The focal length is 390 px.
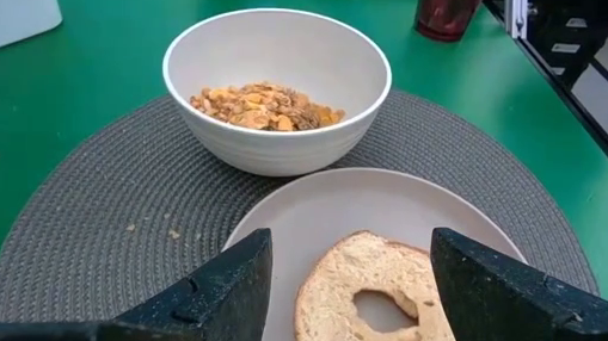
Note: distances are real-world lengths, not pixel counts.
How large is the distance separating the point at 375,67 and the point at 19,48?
1.104ft

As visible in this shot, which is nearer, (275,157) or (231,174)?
(275,157)

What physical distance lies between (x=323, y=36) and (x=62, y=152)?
8.48 inches

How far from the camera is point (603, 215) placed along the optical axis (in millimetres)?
287

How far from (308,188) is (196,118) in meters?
0.09

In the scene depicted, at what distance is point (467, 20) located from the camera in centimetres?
44.1

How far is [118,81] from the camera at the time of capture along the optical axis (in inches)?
13.87

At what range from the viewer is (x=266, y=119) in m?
0.27

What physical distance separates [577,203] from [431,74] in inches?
7.31

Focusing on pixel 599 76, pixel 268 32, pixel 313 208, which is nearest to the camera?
pixel 313 208

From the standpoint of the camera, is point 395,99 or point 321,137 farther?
point 395,99

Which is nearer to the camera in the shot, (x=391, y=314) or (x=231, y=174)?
(x=391, y=314)

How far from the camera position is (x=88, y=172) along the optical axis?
27.7cm

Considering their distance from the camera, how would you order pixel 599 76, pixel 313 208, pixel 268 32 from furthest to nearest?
1. pixel 599 76
2. pixel 268 32
3. pixel 313 208

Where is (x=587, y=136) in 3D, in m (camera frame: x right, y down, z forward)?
(0.266, -0.032, 0.351)

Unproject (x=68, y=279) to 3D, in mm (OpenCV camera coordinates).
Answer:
(-134, 62, 222)

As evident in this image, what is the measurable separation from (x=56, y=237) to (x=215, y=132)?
12.1 cm

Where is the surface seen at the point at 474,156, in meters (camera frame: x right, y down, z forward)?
(0.142, -0.011, 0.315)

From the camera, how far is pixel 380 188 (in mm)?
267

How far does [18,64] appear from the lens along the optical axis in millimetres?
357

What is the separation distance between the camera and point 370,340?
19.0cm

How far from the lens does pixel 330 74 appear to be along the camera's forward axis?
31.7 cm

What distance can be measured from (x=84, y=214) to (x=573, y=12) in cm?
69.5
